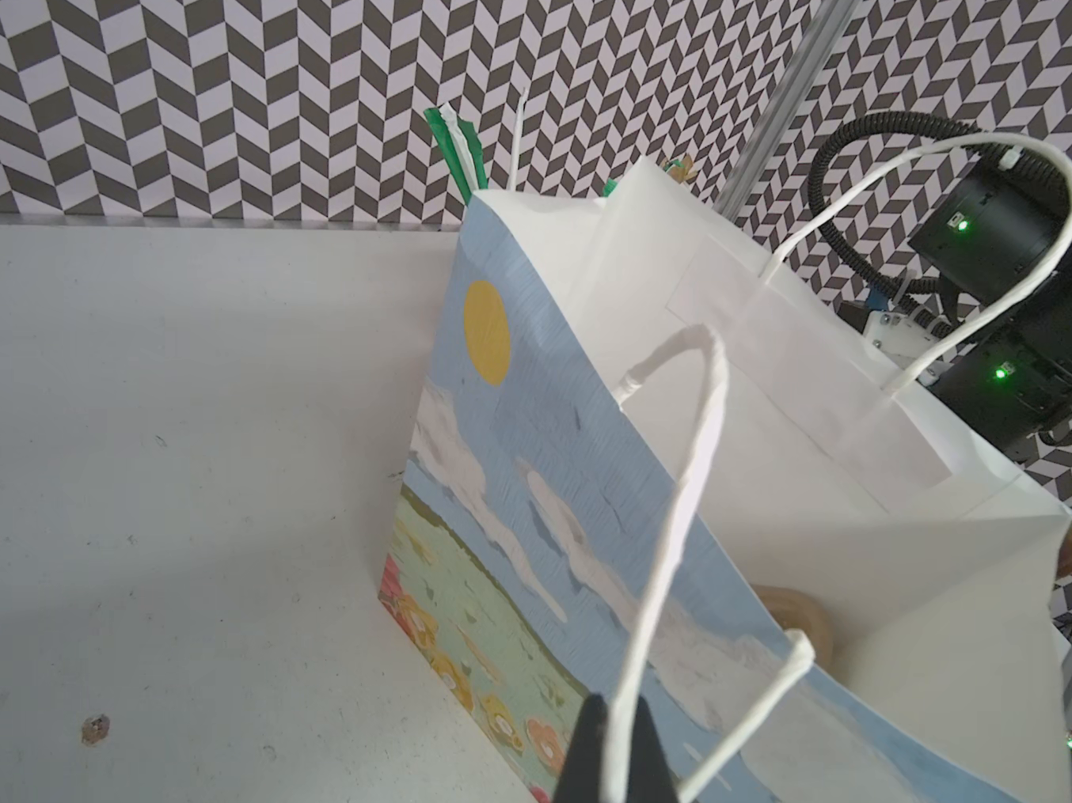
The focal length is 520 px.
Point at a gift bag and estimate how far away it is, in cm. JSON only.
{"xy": [864, 505], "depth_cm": 26.3}
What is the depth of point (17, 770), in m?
0.237
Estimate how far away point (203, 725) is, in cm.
27.0
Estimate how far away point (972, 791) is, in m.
0.127
